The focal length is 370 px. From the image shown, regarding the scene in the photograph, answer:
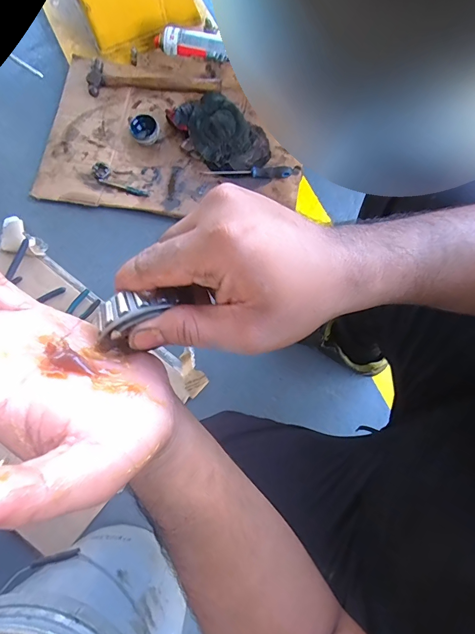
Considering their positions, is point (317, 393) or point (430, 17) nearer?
point (430, 17)

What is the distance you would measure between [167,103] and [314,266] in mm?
980

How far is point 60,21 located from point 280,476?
52.67 inches

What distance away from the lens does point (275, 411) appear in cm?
80.3

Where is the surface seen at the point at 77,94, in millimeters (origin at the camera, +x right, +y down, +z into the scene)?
(-423, -589, 973)

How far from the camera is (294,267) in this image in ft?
0.583

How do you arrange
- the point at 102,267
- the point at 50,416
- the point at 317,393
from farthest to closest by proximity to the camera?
the point at 102,267
the point at 317,393
the point at 50,416

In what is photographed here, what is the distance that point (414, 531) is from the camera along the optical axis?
0.393 m

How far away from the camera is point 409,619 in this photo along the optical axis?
380 mm

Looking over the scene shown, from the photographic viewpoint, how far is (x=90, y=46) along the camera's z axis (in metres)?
1.028

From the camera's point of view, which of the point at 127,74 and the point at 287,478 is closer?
the point at 287,478

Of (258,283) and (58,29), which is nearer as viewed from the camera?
(258,283)

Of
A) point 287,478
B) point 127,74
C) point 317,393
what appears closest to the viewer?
point 287,478

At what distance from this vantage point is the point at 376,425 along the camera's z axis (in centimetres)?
77.5

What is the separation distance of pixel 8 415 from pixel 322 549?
16.89 inches

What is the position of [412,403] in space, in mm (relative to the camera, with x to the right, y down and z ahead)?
(213, 105, 445)

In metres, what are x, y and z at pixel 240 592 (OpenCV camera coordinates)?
(0.002, 0.167, 0.222)

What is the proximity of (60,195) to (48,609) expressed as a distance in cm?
84.3

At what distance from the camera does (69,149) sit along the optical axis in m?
0.947

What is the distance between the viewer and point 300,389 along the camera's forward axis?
2.626 feet

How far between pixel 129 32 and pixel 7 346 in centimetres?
120.9

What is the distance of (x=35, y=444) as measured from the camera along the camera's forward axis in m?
0.153

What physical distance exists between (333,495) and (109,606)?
1.054ft
